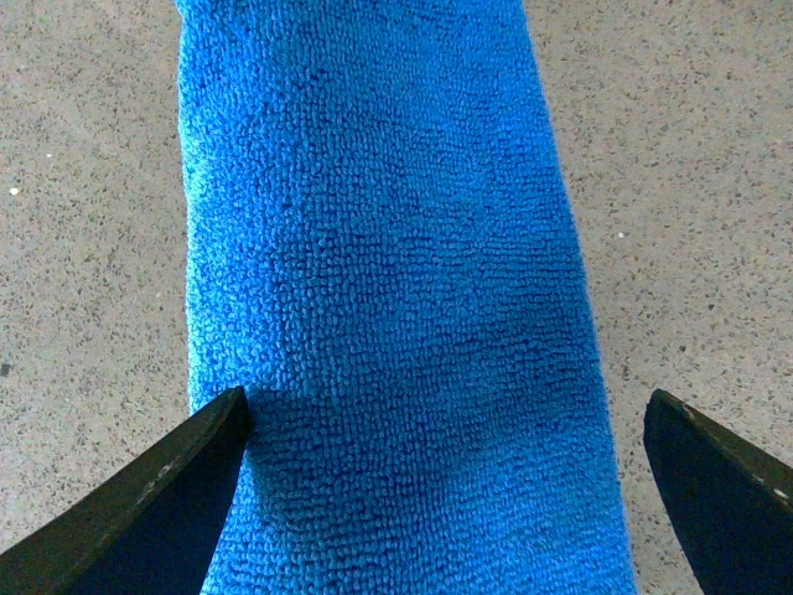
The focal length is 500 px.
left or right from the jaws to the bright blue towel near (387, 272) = Left
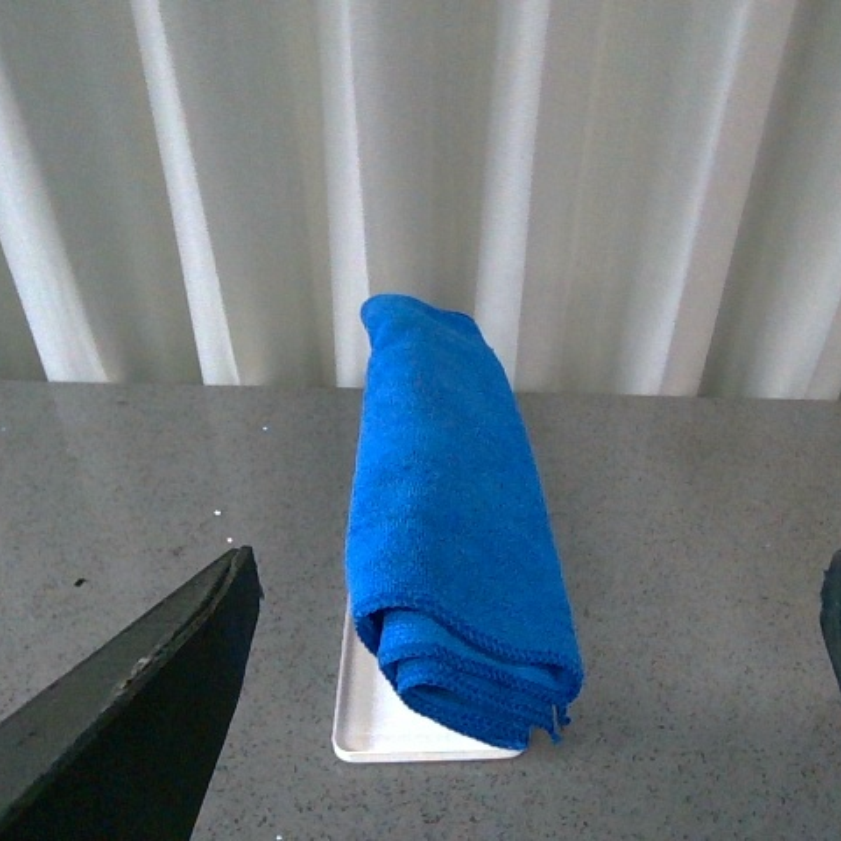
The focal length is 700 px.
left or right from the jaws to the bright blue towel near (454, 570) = Left
